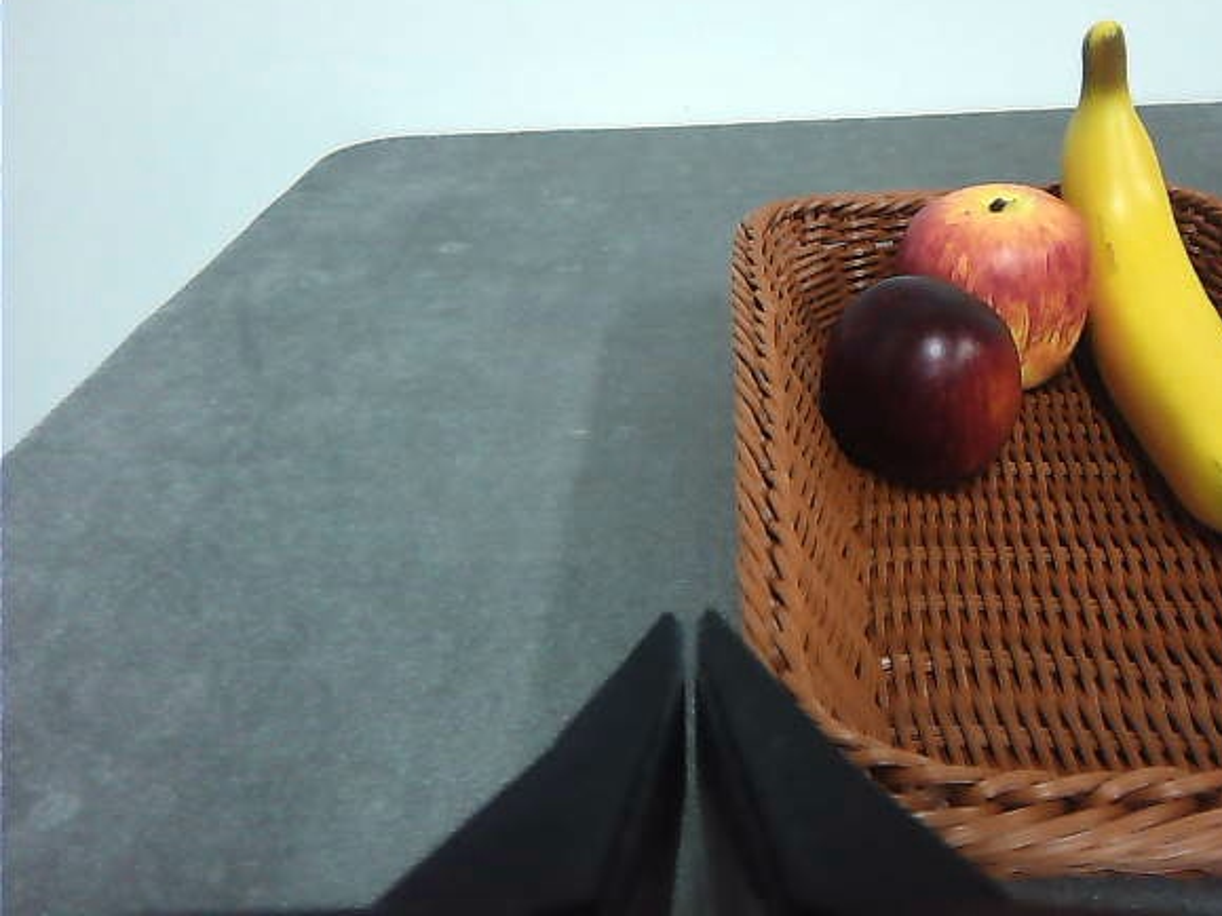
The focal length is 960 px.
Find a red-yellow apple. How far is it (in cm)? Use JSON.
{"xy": [1001, 260], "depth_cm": 32.5}
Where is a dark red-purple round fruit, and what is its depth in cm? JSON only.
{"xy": [921, 378], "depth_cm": 28.9}
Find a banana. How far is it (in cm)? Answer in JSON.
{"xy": [1174, 323], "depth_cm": 32.0}
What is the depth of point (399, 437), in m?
0.372
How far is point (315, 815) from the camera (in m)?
0.235
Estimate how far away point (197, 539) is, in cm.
32.6
